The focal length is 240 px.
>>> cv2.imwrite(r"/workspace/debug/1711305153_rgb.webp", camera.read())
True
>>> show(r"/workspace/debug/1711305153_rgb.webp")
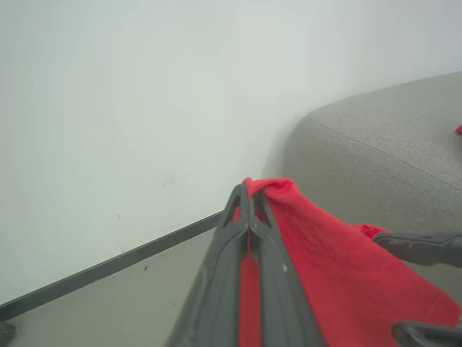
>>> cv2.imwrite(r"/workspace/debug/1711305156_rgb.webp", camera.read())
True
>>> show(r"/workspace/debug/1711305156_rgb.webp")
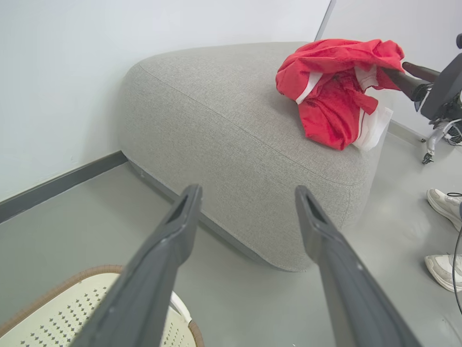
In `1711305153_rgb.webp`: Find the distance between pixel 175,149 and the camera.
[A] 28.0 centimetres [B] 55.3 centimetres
[B] 55.3 centimetres

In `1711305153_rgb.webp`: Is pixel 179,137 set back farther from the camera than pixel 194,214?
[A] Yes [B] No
[B] No

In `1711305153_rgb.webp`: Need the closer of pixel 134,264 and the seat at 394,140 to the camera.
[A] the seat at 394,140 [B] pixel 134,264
[A] the seat at 394,140

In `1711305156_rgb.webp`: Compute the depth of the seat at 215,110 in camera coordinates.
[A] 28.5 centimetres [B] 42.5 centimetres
[B] 42.5 centimetres

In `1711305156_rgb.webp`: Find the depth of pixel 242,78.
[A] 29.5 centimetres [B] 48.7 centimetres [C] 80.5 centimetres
[B] 48.7 centimetres

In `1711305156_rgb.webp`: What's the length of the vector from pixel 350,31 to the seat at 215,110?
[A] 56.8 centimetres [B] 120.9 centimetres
[B] 120.9 centimetres

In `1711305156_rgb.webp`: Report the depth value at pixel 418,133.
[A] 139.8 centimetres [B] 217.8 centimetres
[A] 139.8 centimetres

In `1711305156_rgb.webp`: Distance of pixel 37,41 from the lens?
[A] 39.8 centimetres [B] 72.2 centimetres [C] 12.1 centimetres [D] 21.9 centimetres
[A] 39.8 centimetres

